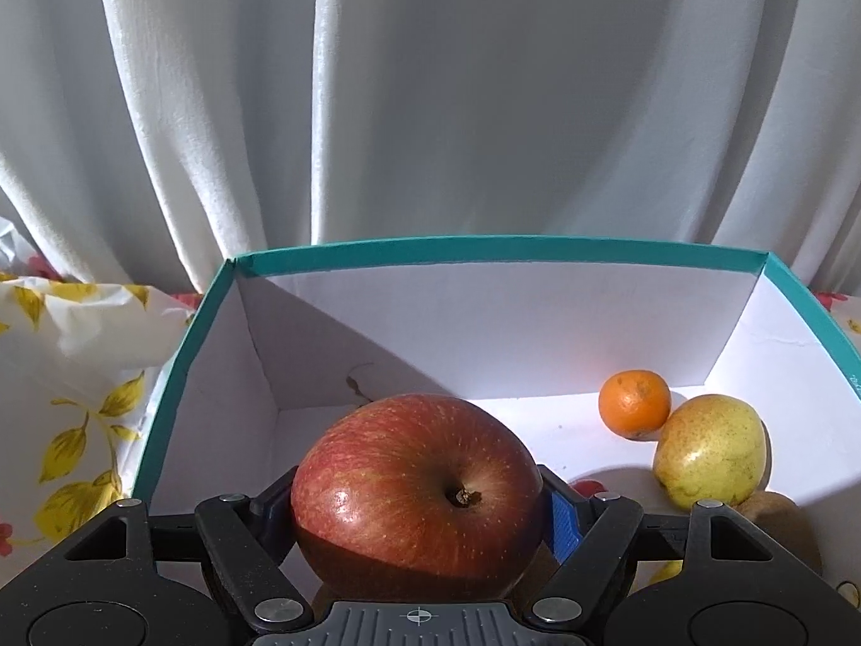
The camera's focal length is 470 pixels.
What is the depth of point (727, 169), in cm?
29.8
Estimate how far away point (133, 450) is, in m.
0.25
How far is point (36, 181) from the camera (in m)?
0.24
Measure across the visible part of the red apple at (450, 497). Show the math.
True span ~ 6.2 cm
Opposite edges: (290, 497), (546, 497)
Span in the image = 546 - 290 = 256 px
